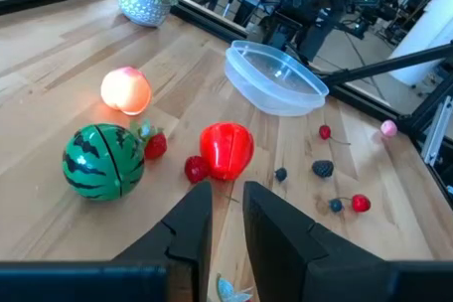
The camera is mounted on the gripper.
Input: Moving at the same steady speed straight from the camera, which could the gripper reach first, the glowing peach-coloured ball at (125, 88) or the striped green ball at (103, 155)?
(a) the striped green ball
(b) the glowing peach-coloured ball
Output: a
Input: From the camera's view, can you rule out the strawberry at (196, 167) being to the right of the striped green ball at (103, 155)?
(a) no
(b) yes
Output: a
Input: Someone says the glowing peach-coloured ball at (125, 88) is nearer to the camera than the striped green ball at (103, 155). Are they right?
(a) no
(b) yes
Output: a
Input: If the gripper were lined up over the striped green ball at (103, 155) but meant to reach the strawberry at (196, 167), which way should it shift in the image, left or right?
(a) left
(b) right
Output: b
